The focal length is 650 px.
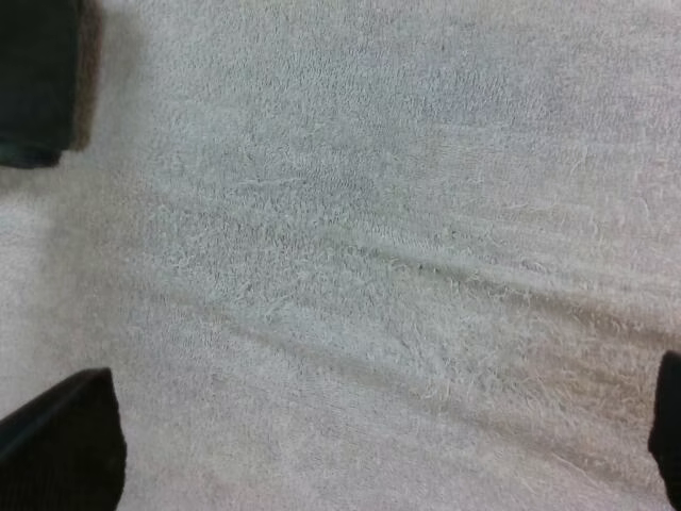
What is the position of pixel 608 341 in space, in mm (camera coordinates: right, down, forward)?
(134, 39, 337)

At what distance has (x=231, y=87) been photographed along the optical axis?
45.4cm

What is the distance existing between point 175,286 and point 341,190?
0.135 m

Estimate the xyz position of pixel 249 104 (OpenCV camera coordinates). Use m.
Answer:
(-0.068, -0.110, 0.446)

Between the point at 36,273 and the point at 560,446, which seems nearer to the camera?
the point at 560,446

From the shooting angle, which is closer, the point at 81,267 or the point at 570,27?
the point at 570,27

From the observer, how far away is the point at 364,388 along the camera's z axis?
38.3cm

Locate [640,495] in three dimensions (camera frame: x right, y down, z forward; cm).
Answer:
(14.4, 11.3, 32.1)

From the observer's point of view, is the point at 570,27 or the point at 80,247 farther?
the point at 80,247

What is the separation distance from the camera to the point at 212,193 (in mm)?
446

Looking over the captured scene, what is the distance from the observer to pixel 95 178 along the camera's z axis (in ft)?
1.597

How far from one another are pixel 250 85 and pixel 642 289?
0.280 metres

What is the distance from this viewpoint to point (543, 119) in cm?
36.8

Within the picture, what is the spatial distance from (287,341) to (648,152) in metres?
0.232

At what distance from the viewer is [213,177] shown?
44.8 centimetres

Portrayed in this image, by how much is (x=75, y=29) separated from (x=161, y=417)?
29.7 cm

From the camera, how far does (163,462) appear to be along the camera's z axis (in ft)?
1.401

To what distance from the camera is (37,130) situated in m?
0.485

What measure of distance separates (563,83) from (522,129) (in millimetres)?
33

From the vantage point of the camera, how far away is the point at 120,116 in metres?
0.487

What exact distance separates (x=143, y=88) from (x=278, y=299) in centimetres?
19.9
